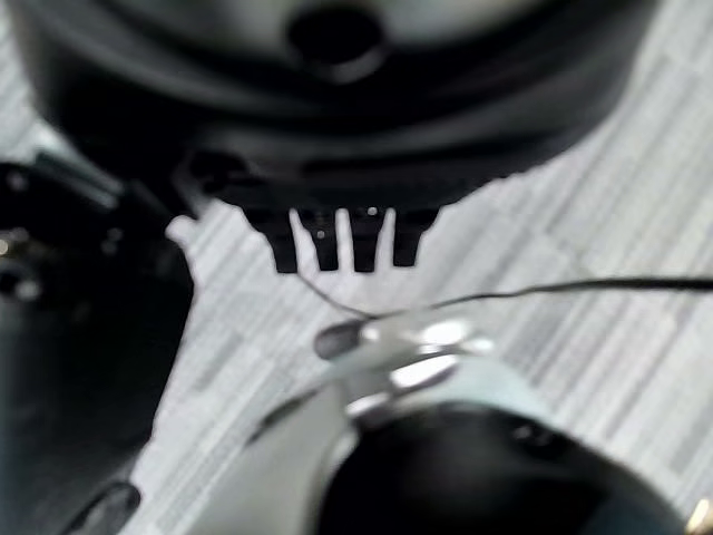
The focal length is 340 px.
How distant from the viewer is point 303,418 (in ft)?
0.509

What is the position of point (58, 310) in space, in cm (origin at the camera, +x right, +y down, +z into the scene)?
(-4.8, 0.5, 5.4)

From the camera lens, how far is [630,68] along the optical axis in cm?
5.3

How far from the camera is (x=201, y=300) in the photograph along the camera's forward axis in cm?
63.7

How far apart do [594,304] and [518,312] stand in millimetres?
154

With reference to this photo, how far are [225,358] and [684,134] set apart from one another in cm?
104.7

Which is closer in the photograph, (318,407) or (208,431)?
(318,407)

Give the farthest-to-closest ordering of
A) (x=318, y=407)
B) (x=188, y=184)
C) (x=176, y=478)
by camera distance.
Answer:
1. (x=176, y=478)
2. (x=318, y=407)
3. (x=188, y=184)

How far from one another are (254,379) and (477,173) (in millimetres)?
622

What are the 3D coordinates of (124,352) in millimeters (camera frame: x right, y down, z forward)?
(-43, 14, 62)

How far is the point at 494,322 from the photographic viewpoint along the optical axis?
0.641 m

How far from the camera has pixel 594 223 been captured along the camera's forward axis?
681mm

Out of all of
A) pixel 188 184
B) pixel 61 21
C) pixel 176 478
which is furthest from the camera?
pixel 176 478

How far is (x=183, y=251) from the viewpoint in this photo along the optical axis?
73 millimetres

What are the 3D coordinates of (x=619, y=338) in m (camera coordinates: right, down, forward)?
(0.513, 0.115, 0.651)

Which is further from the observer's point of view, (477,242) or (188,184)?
(477,242)

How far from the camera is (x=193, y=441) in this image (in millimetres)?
606

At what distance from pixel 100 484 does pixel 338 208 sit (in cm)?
7.5

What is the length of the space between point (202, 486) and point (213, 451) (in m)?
0.061

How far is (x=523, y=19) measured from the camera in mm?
42

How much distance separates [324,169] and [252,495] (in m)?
0.114

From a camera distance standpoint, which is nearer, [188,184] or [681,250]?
[188,184]

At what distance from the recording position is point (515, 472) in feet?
0.354
